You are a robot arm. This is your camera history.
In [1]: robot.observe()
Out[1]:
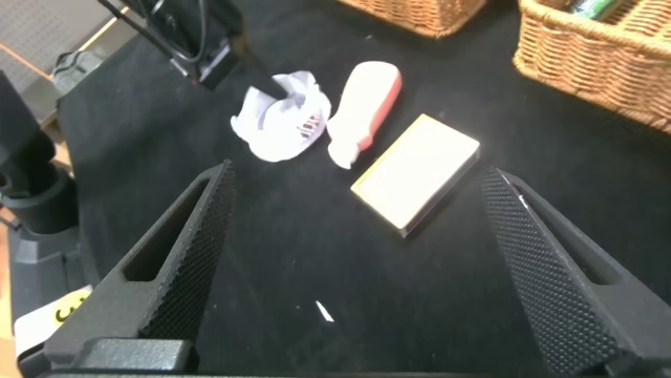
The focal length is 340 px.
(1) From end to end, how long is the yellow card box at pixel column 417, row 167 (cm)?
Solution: Roughly 9.6 centimeters at its longest.
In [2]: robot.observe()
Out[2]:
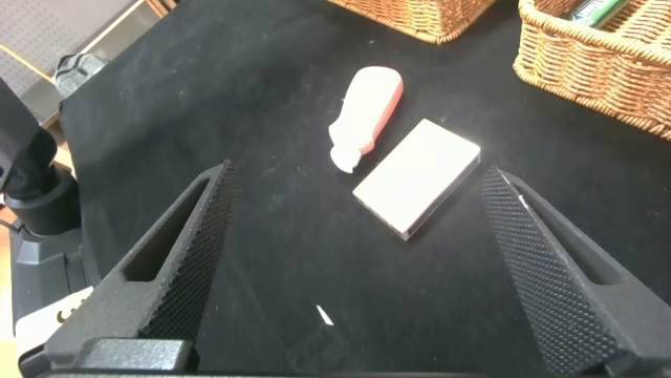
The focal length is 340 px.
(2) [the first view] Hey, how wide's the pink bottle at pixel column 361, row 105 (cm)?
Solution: Best guess: 4.9 centimeters.
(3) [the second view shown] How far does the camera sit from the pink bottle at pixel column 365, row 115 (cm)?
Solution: Roughly 32.8 centimeters.
